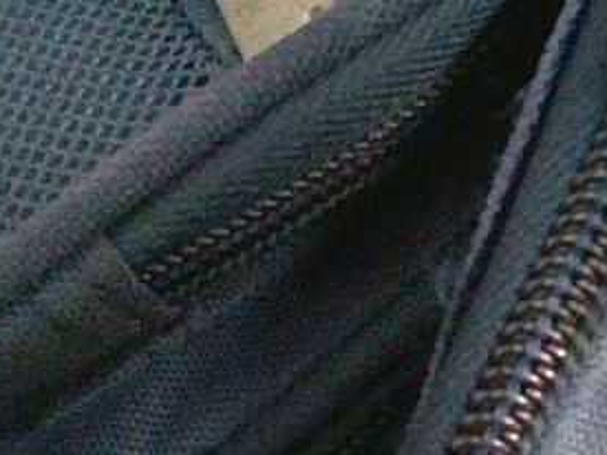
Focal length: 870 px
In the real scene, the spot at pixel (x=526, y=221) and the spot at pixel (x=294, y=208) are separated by 28mm, point to point.
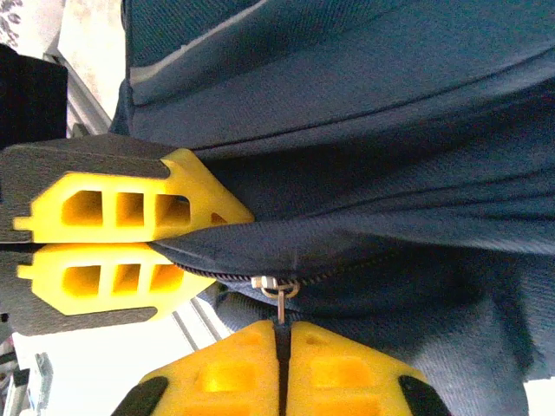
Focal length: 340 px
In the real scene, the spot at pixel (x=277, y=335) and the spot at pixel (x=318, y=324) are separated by 19mm, point to point.
